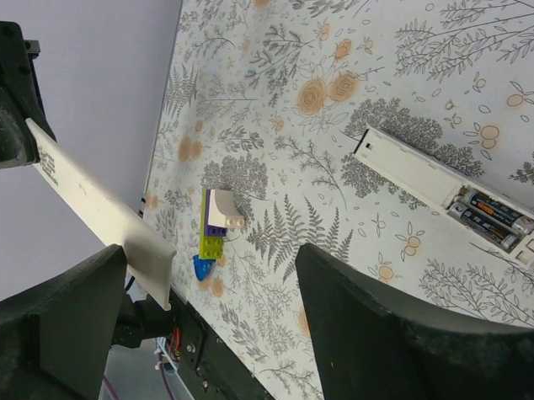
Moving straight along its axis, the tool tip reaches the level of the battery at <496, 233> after 53 mm.
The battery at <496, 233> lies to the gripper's right.
